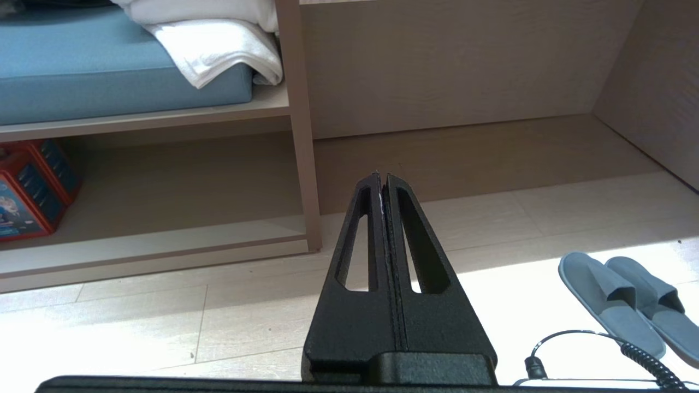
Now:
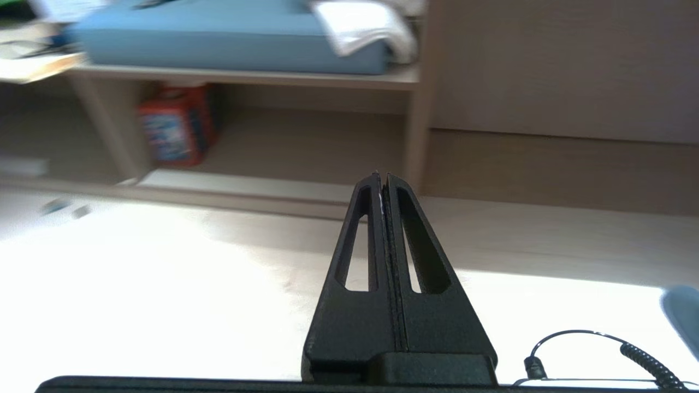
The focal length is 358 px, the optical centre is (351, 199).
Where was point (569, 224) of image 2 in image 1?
[470, 213]
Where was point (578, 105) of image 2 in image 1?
[456, 96]
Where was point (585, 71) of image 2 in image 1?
[455, 63]
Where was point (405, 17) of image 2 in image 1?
[266, 34]
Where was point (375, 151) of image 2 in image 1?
[269, 176]
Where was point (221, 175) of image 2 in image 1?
[87, 241]
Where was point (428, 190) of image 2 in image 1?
[331, 207]
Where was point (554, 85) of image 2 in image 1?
[430, 80]
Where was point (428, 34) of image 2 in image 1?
[290, 53]
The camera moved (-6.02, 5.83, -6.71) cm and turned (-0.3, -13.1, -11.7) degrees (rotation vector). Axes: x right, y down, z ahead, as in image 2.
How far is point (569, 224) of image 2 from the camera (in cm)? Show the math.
Match in image 1: (470, 213)
Lens distortion: small
Without the rotation = (470, 213) rotated by (0.3, 13.1, 11.7) degrees = (564, 248)
Disparity in y = 248 - 224 = 24 px
Pixels from centre = 248 - 199 = 49 px
Depth = (focal length * move down - pixels from centre * move ahead) / disparity = (358 * 5.83 - 49 * (-6.71)) / 24 = (2087.14 - (-328.79)) / 24 = 2415.93 / 24 = 100.7 cm
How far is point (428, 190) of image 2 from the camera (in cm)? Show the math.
Match in image 1: (331, 207)
Lens distortion: small
Without the rotation = (331, 207) rotated by (0.3, 13.1, 11.7) degrees = (412, 209)
Disparity in y = 209 - 190 = 19 px
Pixels from centre = 209 - 199 = 10 px
Depth = (focal length * move down - pixels from centre * move ahead) / disparity = (358 * 5.83 - 10 * (-6.71)) / 19 = (2087.14 - (-67.1)) / 19 = 2154.24 / 19 = 113.4 cm
